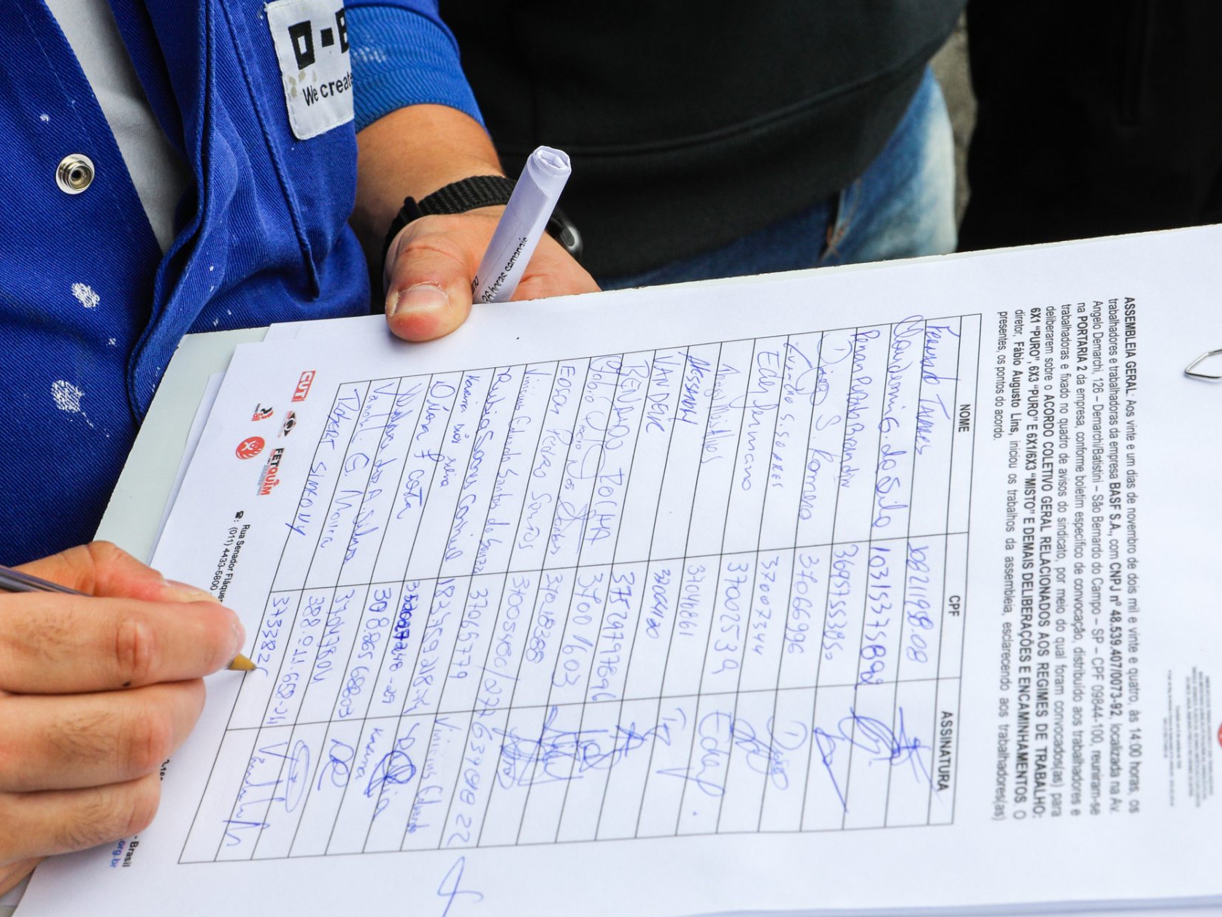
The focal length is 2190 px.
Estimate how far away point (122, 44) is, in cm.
56.8
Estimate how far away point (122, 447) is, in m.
0.576
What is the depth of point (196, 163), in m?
0.567
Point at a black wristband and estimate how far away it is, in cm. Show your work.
Location: (471, 201)
Edge pixels: (404, 203), (577, 229)
Size in pixels = √((577 - 404)² + (229 - 203)²) = 175 px
Actual size ≈ 5.3 cm
Distance from the camera = focal length × actual size / size in pixels = 2190 × 5.3 / 175 = 66.3 cm
